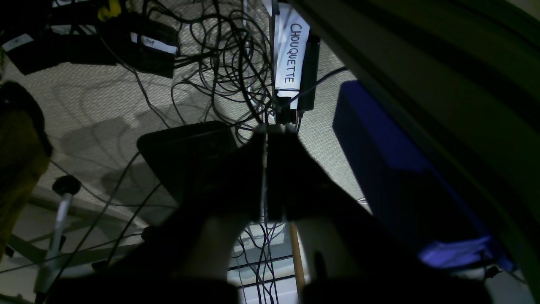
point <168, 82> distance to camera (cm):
52
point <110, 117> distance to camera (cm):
56
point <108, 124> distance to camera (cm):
57
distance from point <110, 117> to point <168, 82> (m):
0.18
